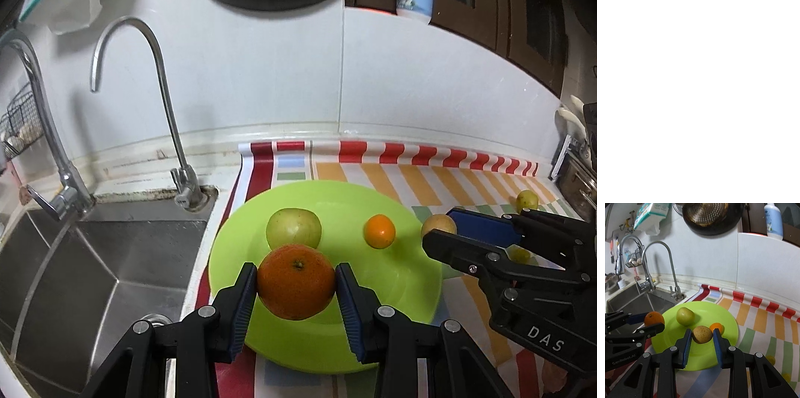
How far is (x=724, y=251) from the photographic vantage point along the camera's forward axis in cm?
28.4

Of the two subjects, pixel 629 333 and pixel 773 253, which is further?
pixel 773 253

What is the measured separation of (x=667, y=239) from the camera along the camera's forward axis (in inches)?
15.04

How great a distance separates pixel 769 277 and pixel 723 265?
0.172 meters

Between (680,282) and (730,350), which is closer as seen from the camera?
(730,350)

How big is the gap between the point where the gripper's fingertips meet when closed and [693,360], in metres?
0.079

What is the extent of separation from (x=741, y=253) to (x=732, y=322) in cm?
22.0

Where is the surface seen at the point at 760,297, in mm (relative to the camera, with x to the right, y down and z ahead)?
(198, -13, 274)

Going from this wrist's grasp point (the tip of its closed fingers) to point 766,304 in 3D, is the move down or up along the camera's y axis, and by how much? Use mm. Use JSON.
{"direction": "up", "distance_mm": 36}

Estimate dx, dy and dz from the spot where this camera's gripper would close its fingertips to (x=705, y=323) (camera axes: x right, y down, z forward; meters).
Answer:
(0.007, 0.019, 0.119)

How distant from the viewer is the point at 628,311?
0.414 metres

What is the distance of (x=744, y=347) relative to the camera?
0.178 m

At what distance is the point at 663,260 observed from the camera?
1.573 feet

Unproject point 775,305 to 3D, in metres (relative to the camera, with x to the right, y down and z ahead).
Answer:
(0.243, 0.012, 0.240)

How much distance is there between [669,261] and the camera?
18.20 inches

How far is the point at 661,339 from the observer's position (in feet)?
0.645

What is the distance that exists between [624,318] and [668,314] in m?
0.153

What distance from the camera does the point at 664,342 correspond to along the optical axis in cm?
19.1

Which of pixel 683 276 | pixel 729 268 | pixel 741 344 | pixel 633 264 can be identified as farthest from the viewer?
pixel 633 264

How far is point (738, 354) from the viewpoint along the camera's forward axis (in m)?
0.063

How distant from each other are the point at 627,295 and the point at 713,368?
36.89 inches

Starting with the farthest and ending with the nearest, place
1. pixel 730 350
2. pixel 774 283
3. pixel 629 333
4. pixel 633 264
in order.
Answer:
pixel 633 264, pixel 774 283, pixel 629 333, pixel 730 350

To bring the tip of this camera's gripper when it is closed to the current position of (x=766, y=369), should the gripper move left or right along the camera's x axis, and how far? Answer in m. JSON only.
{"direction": "right", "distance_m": 0.049}

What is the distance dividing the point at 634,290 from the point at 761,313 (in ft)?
3.231

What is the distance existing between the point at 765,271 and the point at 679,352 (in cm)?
31.2

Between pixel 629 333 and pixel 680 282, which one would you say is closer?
pixel 629 333

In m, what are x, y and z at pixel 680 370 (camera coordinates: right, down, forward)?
(-0.045, 0.140, 0.141)
